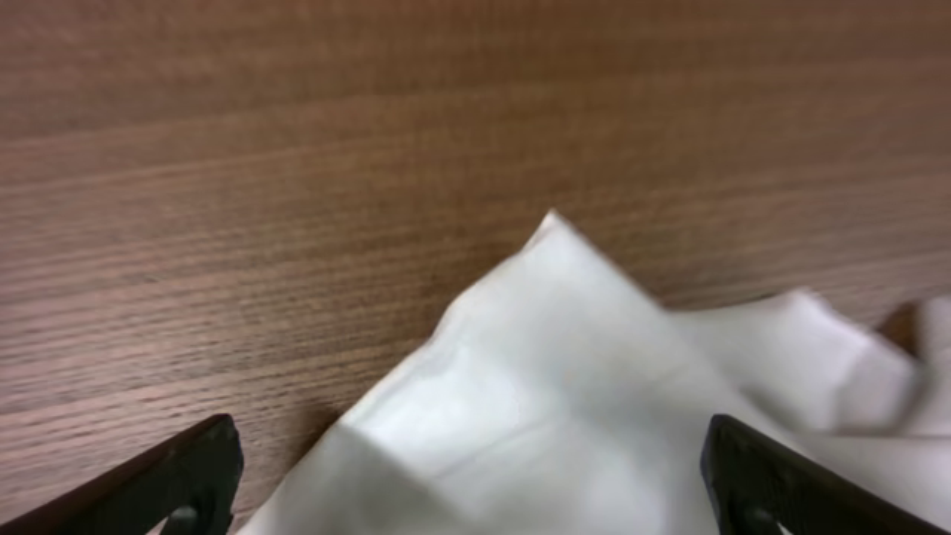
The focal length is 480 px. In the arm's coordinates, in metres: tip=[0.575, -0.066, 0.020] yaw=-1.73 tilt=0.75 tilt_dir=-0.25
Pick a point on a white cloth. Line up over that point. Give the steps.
White cloth: pixel (526, 433)
Spot straight below the gripper: (462, 432)
Error right in the image ≈ 0.017 m
Error up in the image ≈ 0.000 m
Image right, in the arm's axes = (cos(yaw), sin(yaw)) = (cos(-1.73), sin(-1.73)) = (-0.159, -0.987)
Image up, in the arm's axes = (-sin(yaw), cos(yaw)) = (0.987, -0.159)
Move = error right * image right + error up * image up = 0.017 * (-0.159, -0.987) + 0.000 * (0.987, -0.159) = (-0.003, -0.017) m
Target = tip + move = (0.575, -0.066) + (-0.003, -0.017) = (0.572, -0.083) m
Length of the move = sqrt((-0.003)^2 + (-0.017)^2) = 0.017 m
Lined up to begin with (within 0.02 m)? 0.017 < 0.02, so yes
